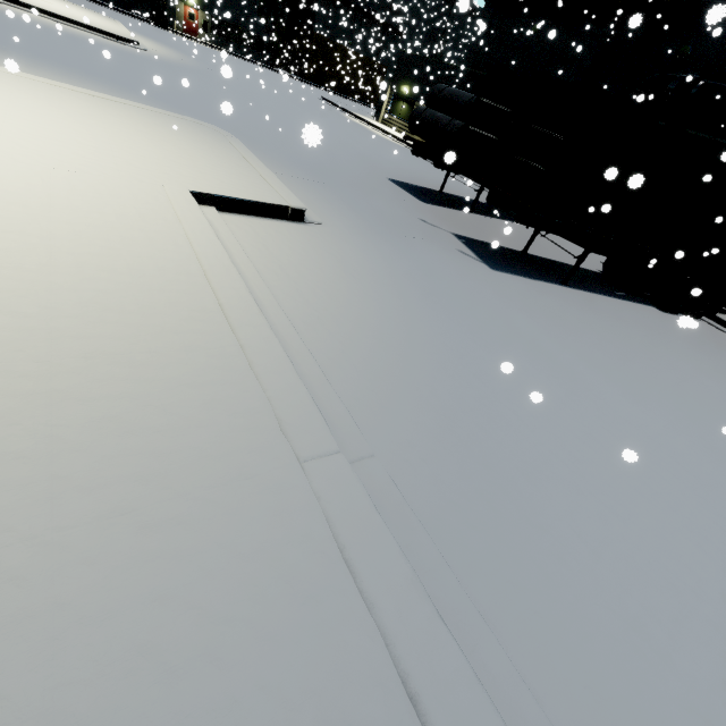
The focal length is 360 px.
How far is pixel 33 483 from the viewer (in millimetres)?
1825

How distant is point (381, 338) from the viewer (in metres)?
4.52

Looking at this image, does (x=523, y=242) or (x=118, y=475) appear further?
(x=523, y=242)

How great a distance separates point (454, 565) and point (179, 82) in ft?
63.8

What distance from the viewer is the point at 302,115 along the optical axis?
772 inches

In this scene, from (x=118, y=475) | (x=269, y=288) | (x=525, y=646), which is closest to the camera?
(x=118, y=475)

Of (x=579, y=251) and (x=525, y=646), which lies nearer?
(x=525, y=646)

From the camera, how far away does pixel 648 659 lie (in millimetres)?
2438

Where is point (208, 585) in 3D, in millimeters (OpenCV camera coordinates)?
(-739, 1064, 1732)

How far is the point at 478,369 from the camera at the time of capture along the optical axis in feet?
15.4

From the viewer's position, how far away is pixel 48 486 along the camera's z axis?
183 centimetres

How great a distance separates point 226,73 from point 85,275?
2047 millimetres

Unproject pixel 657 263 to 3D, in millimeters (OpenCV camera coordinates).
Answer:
(8591, -2897, 10594)

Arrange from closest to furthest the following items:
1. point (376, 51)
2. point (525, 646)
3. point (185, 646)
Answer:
1. point (185, 646)
2. point (525, 646)
3. point (376, 51)

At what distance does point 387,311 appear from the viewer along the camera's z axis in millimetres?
5105

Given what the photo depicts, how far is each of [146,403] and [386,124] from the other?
3450cm

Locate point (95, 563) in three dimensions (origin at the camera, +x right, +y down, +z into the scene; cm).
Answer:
(-122, 92, 166)

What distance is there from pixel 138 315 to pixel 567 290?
9.57 m

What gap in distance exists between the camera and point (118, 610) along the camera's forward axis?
1.56 metres

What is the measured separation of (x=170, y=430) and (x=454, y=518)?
2132mm

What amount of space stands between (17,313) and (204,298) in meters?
1.33

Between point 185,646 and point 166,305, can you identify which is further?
point 166,305

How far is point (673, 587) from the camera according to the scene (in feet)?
9.80
